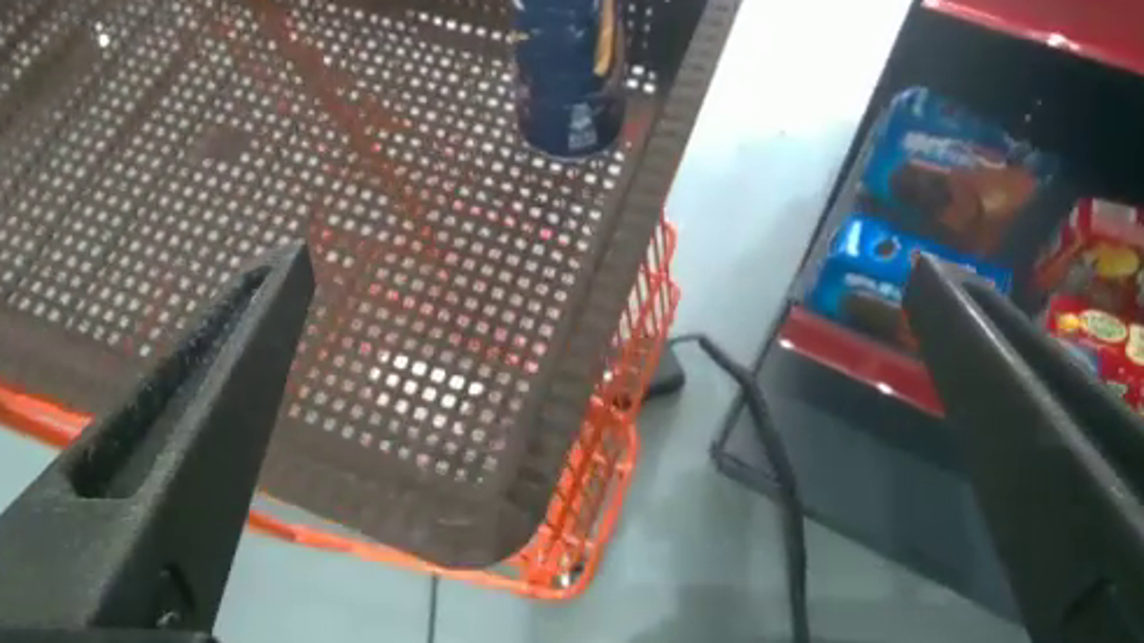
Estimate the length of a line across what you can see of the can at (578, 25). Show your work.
Physical size ~ 4.8 cm
Edge pixels: (516, 25), (618, 25)
Size in pixels = 618 - 516 = 102 px
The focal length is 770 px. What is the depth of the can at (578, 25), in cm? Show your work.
Distance = focal length * physical size / size in pixels = 770 * 4.8 / 102 = 36.2 cm
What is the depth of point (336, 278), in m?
0.43
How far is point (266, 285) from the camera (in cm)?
11.4
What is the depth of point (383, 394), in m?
0.40
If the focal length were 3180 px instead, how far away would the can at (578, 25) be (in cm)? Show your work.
Distance = focal length * physical size / size in pixels = 3180 * 4.8 / 102 = 149.6 cm
